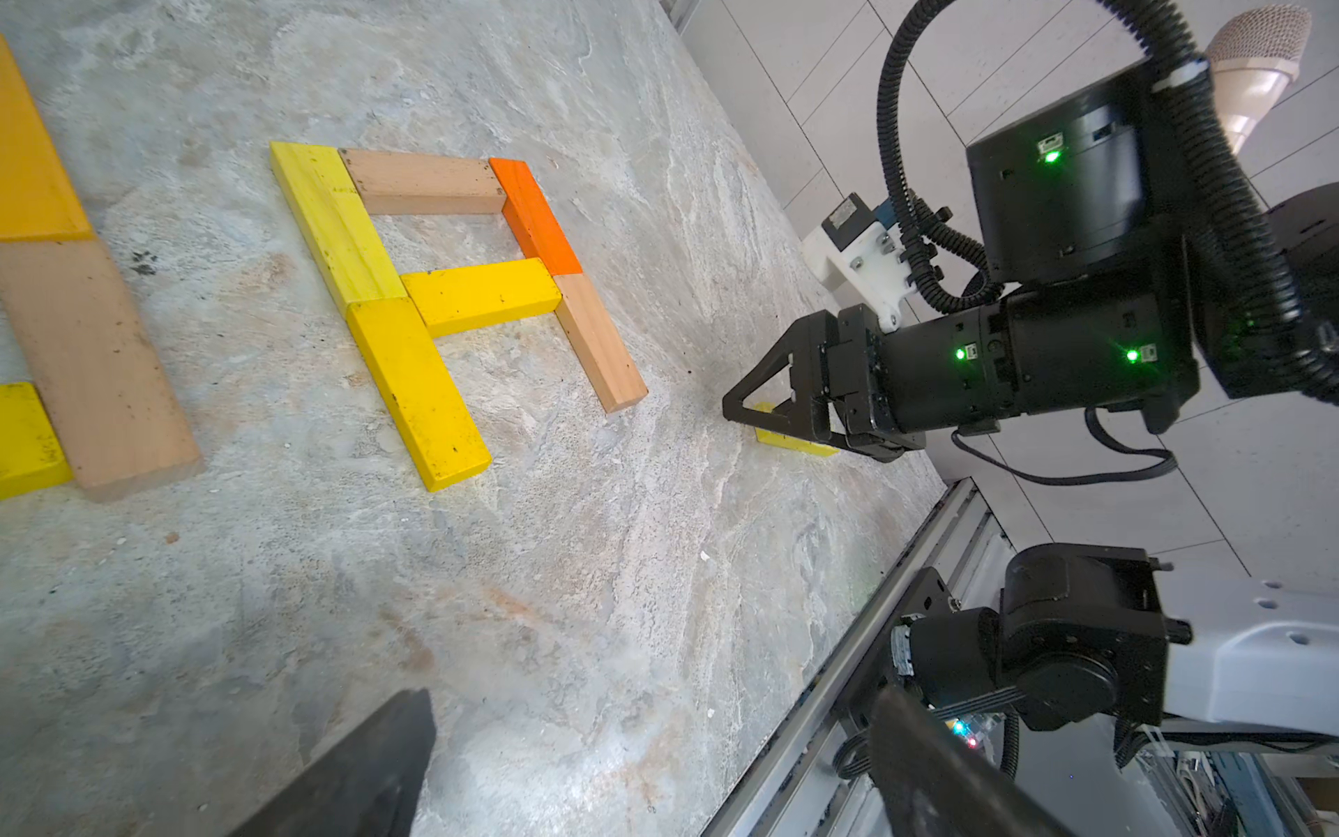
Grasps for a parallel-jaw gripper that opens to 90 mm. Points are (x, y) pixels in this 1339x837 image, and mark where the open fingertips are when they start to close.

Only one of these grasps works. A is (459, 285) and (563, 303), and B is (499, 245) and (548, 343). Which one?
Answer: B

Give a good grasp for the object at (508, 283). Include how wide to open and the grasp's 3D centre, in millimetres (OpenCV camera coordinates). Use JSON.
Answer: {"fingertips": [[467, 260], [502, 343]], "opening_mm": 54, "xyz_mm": [-97, -75, 274]}

